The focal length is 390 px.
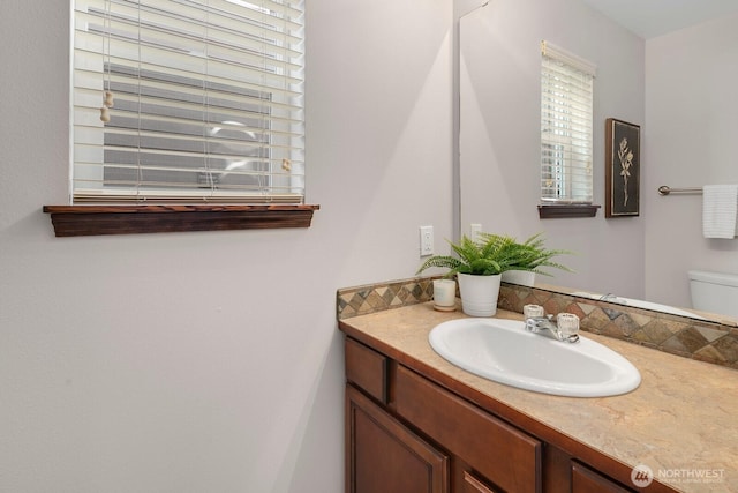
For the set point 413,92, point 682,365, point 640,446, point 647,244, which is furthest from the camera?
point 413,92

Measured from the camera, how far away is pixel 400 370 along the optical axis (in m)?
1.08

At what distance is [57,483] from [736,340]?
166 centimetres

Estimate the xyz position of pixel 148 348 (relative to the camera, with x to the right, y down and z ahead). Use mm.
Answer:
(-588, 270, 1033)

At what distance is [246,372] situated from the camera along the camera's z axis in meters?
1.18

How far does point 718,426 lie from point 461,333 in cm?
64

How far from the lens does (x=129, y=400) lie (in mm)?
1015

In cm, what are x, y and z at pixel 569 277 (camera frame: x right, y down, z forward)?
(67, 10, 129)

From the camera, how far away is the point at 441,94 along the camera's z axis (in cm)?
159

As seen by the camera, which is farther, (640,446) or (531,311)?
(531,311)

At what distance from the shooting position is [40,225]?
35.4 inches

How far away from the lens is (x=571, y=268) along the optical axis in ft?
4.22

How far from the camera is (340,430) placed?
54.1 inches

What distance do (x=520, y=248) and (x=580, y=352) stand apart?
0.48 meters

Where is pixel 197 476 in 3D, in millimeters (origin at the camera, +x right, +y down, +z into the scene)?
(-493, 661, 1117)

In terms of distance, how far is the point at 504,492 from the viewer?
81 cm

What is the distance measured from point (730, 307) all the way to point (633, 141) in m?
0.50

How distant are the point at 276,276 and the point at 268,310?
107mm

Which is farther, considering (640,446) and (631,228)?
(631,228)

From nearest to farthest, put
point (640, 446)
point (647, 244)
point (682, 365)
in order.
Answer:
1. point (640, 446)
2. point (682, 365)
3. point (647, 244)

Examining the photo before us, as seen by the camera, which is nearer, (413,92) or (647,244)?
(647,244)

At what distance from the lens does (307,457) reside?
1.30m

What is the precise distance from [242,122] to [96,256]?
1.79 feet
